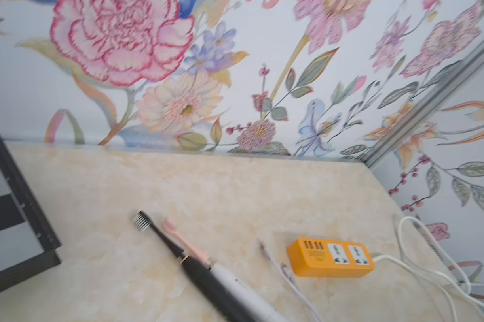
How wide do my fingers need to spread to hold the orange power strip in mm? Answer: 57 mm
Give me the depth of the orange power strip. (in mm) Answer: 423 mm
